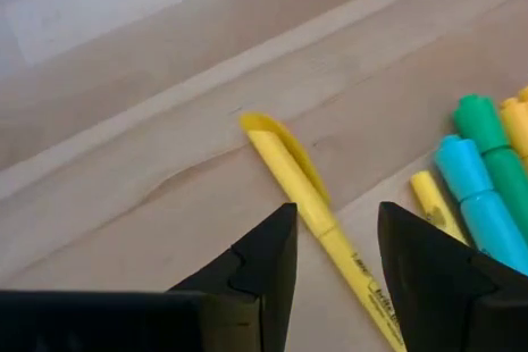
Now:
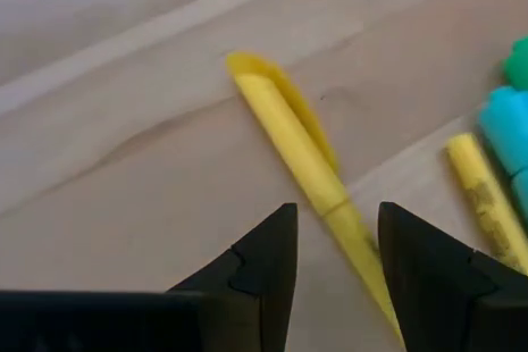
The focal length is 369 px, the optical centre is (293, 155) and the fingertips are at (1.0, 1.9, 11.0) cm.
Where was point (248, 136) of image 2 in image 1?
[258, 177]
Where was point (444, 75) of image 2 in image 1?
[407, 125]
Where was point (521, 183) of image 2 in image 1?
[465, 208]
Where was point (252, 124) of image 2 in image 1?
[261, 167]
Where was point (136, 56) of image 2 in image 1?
[166, 114]
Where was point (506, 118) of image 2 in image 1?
[453, 159]
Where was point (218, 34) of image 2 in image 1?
[231, 95]
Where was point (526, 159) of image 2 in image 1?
[468, 190]
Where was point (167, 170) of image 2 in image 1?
[195, 206]
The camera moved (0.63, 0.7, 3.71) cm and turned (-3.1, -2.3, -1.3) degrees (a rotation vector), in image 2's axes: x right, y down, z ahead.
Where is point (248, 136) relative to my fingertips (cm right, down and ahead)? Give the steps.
Same point in image 1: (258, 177)
Lens distortion: small
With the camera's turn undone = (258, 177) rotated by (3.1, 2.3, 1.3) degrees = (273, 156)
Parallax in x = 273 - 248 = 25 px
Pixels from centre = 273 - 293 = -20 px
Depth = (focal length * move right - pixels from centre * move ahead) / parallax = (369 * 0.63 - (-20) * 3.71) / 25 = (232.47 - (-74.2)) / 25 = 306.67 / 25 = 12.3 cm
Right of the camera = (x - centre x) * depth / focal length = (248 - 293) * 12.3 / 369 = -1.5 cm
Down from the camera = (y - centre y) * depth / focal length = (136 - 155) * 12.3 / 369 = -0.6 cm
Offset = (right, down, depth) - fingertips = (-1.5, -0.6, 12.3) - (1.0, 1.9, 11.0) = (-2.5, -2.5, 1.3) cm
Between the fingers? no
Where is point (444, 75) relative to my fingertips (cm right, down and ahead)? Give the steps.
Same point in image 1: (407, 125)
Lens distortion: small
With the camera's turn undone = (407, 125) rotated by (3.1, 2.3, 1.3) degrees = (425, 107)
Parallax in y = 107 - 75 = 32 px
Pixels from centre = 107 - 155 = -48 px
Depth = (focal length * move down - pixels from centre * move ahead) / parallax = (369 * 0.7 - (-48) * 3.71) / 32 = (258.3 - (-178.08)) / 32 = 436.38 / 32 = 13.6 cm
Right of the camera = (x - centre x) * depth / focal length = (444 - 293) * 13.6 / 369 = 5.6 cm
Down from the camera = (y - centre y) * depth / focal length = (75 - 155) * 13.6 / 369 = -2.9 cm
Offset = (right, down, depth) - fingertips = (5.6, -2.9, 13.6) - (1.0, 1.9, 11.0) = (4.6, -4.8, 2.6) cm
Between the fingers? no
